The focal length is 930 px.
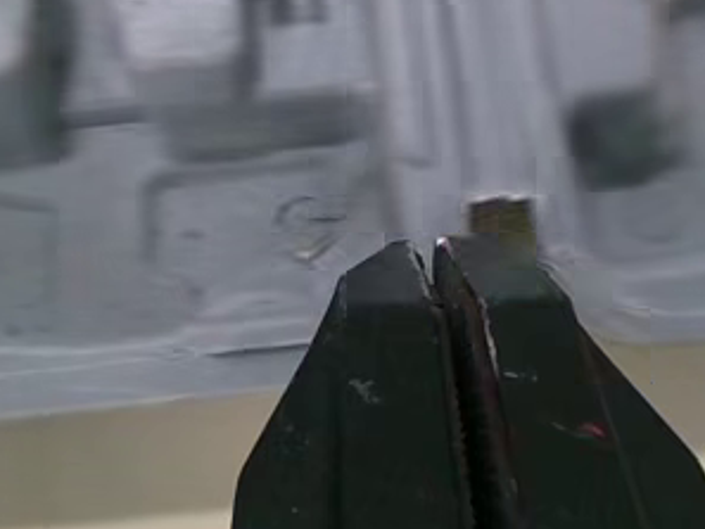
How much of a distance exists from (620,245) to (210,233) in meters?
0.05

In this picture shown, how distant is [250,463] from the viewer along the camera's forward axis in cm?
6.7

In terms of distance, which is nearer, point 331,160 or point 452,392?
point 452,392

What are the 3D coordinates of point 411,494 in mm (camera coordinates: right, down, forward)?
(4, 15, 62)

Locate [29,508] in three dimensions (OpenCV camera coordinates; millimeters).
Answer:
(-41, 31, 120)

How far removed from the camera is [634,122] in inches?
4.58

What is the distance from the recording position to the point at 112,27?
0.13 metres

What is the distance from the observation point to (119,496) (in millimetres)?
121

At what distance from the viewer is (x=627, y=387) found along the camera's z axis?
6.9cm

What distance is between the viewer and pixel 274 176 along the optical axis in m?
0.12

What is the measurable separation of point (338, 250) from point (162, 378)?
0.03m

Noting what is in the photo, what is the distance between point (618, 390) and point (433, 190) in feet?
0.15

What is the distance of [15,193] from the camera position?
12.4 cm

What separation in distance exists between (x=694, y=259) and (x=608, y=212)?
0.01m

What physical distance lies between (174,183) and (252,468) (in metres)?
0.07

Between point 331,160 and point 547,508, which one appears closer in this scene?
point 547,508

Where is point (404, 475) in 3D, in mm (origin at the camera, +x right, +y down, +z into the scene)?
(3, 14, 63)

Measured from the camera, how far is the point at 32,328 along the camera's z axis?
0.12 m

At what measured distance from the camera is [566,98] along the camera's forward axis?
0.367 feet

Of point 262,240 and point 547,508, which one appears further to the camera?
point 262,240
